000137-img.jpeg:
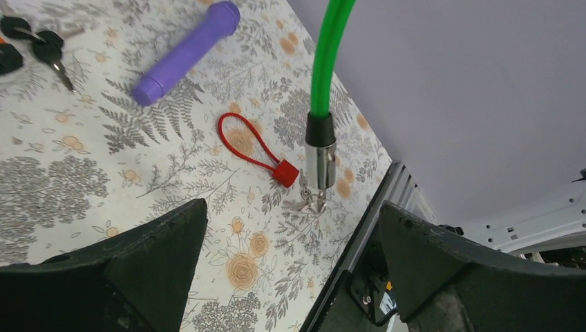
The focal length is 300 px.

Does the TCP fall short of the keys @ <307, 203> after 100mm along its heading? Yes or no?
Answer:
yes
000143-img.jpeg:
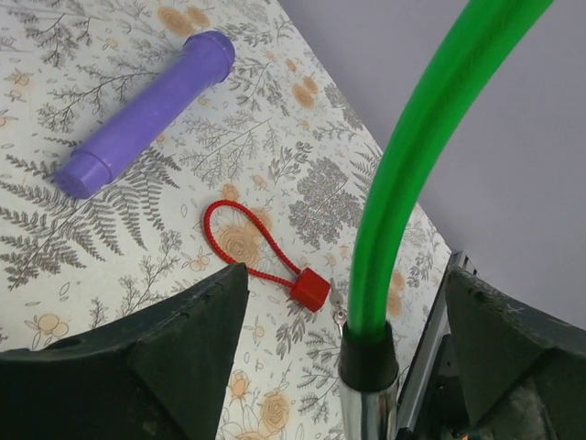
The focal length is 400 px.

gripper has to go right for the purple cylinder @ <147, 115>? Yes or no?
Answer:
no
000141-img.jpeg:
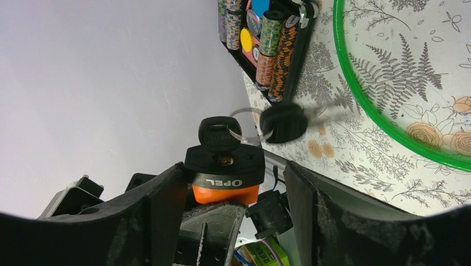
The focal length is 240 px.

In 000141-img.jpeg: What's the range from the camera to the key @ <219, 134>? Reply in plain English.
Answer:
The z-distance from the camera to the key @ <219, 134> is 122mm.
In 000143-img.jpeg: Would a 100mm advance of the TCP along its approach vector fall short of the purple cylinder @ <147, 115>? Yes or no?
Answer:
yes
